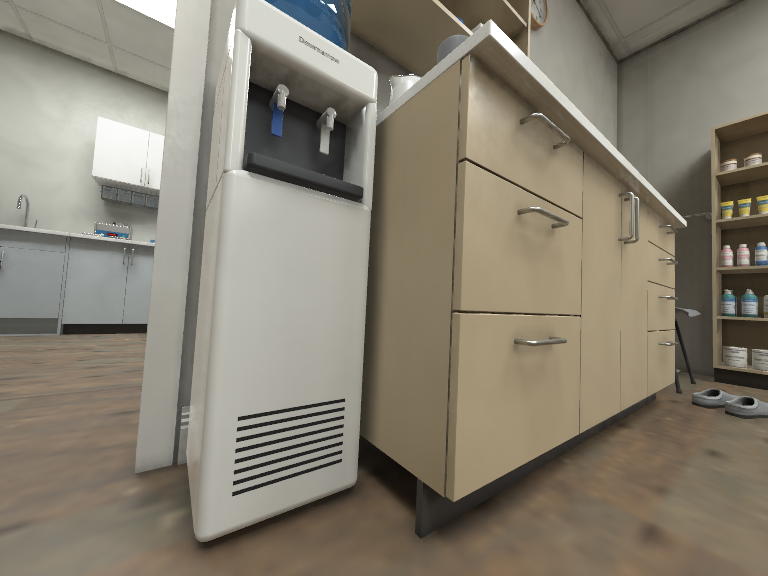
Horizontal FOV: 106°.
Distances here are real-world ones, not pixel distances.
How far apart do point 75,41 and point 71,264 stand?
7.237 feet

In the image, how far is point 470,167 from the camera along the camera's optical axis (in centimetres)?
51.3

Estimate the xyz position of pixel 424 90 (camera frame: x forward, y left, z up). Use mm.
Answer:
(605, -84, 409)

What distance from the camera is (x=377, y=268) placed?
2.289 ft

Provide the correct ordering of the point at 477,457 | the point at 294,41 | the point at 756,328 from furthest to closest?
the point at 756,328 > the point at 294,41 > the point at 477,457

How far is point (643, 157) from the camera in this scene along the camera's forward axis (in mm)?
2557

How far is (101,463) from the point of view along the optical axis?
709 millimetres

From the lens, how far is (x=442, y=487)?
49.5 cm

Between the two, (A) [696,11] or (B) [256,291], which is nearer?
(B) [256,291]

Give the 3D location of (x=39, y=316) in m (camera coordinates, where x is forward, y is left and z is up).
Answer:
(2.471, 2.913, -0.241)

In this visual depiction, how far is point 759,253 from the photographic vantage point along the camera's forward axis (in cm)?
185.3

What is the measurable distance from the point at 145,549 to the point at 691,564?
3.017 feet

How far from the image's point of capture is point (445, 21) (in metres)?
0.987

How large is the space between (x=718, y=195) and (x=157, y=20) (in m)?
4.713

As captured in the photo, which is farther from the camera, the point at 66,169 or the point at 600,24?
the point at 66,169

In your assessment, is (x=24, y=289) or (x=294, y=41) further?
(x=24, y=289)

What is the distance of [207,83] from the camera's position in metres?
0.779

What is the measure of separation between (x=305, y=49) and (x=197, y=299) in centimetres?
62.9

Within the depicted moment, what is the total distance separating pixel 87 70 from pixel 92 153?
0.869 m

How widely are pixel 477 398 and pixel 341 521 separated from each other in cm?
35.6

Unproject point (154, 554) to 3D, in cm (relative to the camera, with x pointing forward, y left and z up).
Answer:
(47.0, 36.9, -42.9)

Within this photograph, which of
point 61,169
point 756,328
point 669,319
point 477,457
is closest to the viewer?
point 477,457

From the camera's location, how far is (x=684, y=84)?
237.9 cm
